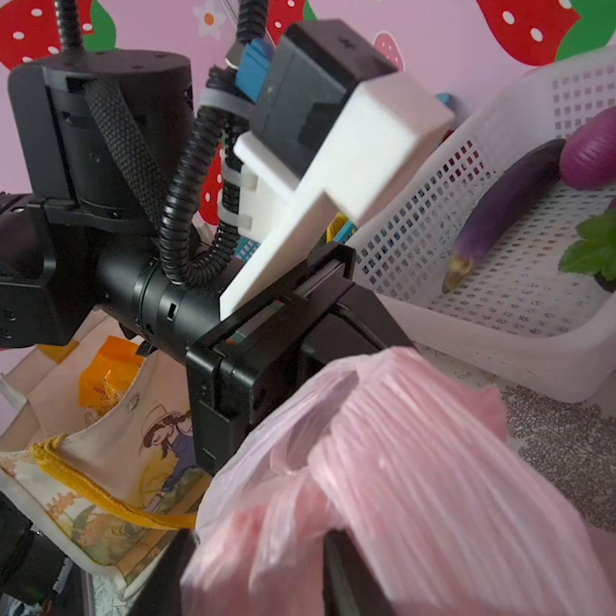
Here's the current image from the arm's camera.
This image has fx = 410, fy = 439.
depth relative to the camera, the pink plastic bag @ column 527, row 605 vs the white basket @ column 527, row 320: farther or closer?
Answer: closer
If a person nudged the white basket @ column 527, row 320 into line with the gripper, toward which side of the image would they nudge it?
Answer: left
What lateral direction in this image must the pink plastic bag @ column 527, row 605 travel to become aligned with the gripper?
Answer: left
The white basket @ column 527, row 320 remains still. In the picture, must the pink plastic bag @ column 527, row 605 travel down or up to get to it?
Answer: up
